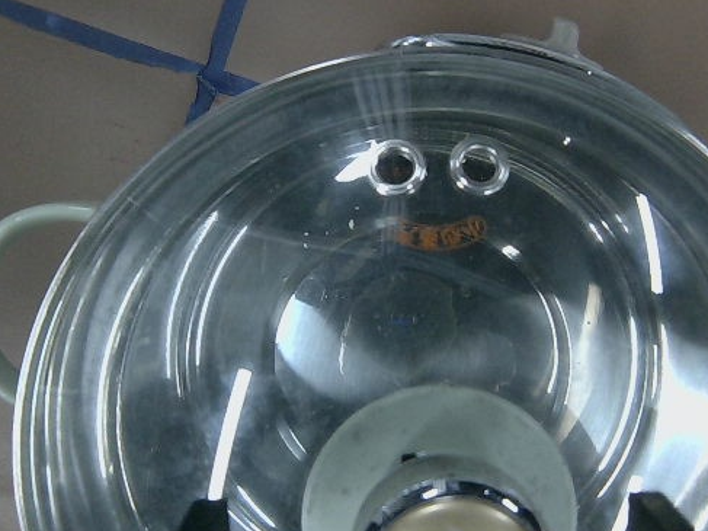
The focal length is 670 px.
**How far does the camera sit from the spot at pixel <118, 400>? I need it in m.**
0.212 m.

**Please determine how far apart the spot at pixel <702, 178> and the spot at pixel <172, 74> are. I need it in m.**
0.242 m.

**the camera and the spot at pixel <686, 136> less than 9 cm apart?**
No.

